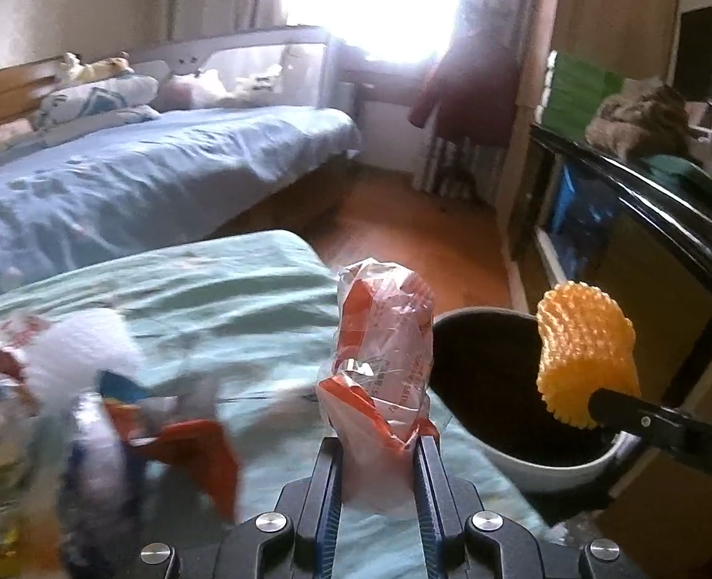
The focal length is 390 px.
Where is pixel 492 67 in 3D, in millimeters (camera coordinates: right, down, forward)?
(704, -1237, 1775)

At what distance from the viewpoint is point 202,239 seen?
0.82 meters

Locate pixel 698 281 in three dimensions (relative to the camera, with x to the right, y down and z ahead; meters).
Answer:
(0.385, -0.029, 0.315)

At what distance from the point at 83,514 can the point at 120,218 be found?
1.840 ft

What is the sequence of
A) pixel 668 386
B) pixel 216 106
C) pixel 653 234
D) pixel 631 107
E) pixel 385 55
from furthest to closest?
1. pixel 385 55
2. pixel 216 106
3. pixel 631 107
4. pixel 653 234
5. pixel 668 386

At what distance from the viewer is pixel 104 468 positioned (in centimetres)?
13.7

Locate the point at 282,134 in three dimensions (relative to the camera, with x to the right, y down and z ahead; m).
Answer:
(-0.234, -0.493, 1.149)

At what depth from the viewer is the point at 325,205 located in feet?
5.67

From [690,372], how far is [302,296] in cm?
42.4

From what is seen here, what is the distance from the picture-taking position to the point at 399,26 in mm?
2150

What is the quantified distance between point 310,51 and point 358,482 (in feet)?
6.66

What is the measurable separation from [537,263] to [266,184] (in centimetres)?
80.5

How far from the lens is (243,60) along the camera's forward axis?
177.8 centimetres

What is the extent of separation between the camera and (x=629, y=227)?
0.51 metres

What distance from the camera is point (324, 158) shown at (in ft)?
4.84

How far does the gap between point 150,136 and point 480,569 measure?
41.86 inches

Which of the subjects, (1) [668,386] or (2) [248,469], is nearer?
(2) [248,469]

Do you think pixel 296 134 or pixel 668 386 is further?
pixel 296 134

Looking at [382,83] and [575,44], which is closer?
[575,44]

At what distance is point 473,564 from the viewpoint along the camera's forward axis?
0.198 feet

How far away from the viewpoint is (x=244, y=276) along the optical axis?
1.163ft

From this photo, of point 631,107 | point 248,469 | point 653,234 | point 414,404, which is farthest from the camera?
point 631,107

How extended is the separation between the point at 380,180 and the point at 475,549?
2607 millimetres
